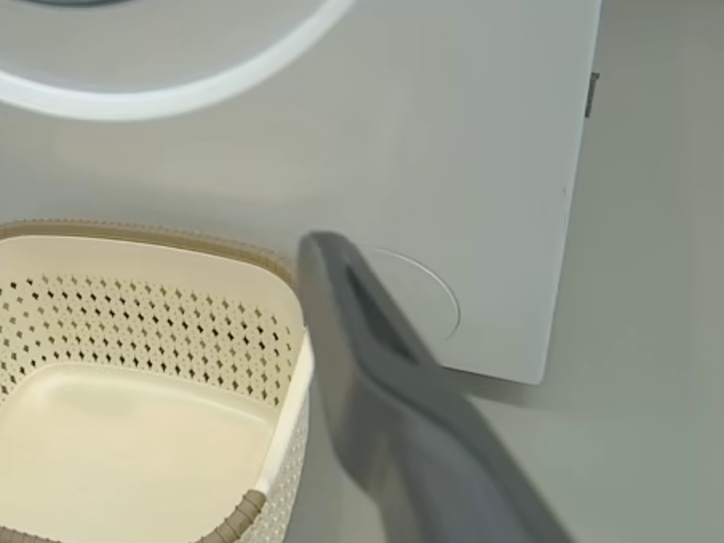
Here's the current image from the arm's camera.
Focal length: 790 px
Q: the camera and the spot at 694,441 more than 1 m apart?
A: No.
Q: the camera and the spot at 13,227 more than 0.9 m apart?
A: No.
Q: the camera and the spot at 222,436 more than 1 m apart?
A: No.
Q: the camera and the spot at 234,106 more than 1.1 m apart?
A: No.
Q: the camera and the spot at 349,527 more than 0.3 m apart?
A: Yes.
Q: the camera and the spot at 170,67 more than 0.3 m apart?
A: Yes.
